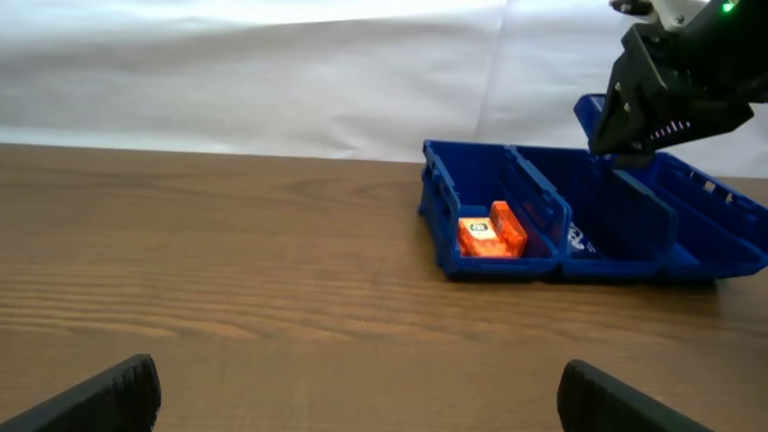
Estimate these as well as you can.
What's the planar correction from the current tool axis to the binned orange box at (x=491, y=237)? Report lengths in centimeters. Move 11.6 centimeters to the right and 10.7 centimeters down.
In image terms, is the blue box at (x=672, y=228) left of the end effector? Nope.
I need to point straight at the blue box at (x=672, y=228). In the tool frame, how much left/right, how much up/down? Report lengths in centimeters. Aligning the claw with the blue box at (x=672, y=228) in the tool frame takes 26.7 centimeters to the right and 8.5 centimeters down.
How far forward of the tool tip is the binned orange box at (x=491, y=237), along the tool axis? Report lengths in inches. Approx. 11.3 inches.
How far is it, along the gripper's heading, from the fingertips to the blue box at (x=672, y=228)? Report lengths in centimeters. About 27.2 centimeters.
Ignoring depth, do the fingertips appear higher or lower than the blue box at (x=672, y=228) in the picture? The fingertips are lower in the picture.
